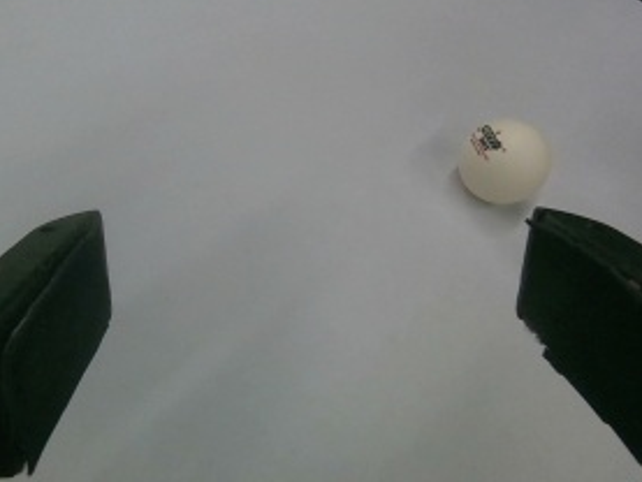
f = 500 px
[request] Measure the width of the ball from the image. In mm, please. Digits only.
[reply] 38
